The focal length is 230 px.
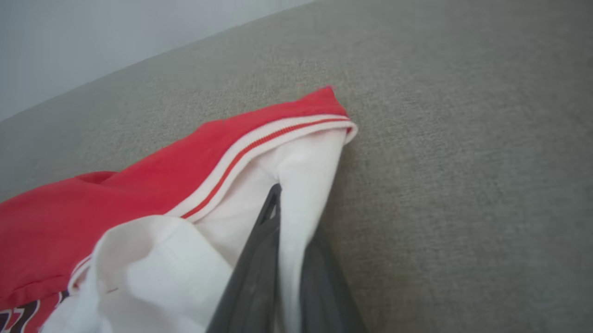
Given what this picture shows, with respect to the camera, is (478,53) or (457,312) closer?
(457,312)

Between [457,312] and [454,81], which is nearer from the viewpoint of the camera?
[457,312]

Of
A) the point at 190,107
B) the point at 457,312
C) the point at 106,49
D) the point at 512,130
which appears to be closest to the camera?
the point at 457,312

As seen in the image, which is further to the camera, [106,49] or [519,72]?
[106,49]

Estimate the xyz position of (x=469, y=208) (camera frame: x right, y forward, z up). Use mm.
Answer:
(79, 102, -20)

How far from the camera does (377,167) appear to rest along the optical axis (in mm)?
122

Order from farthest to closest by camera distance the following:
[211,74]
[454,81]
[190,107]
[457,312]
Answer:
[211,74] > [190,107] > [454,81] > [457,312]

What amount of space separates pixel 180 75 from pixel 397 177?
22.7 centimetres

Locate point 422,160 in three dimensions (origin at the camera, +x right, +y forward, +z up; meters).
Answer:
(0.066, 0.118, 0.002)

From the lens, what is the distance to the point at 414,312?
0.088 metres

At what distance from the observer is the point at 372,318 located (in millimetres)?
90

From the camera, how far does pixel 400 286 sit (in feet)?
0.308

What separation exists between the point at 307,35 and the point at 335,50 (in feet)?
0.145

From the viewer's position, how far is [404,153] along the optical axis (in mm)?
122

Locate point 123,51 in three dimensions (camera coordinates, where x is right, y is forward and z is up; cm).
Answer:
(-34.9, 44.8, 23.0)

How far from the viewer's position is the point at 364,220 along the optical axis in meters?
0.110

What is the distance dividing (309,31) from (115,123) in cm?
20.1

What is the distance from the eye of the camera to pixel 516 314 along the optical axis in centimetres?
8.0

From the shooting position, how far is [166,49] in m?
0.450

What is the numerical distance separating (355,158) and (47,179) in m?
0.258

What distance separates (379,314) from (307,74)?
15.8 cm

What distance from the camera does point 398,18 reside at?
19.4 cm

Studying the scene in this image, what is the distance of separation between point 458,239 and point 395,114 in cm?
7.5
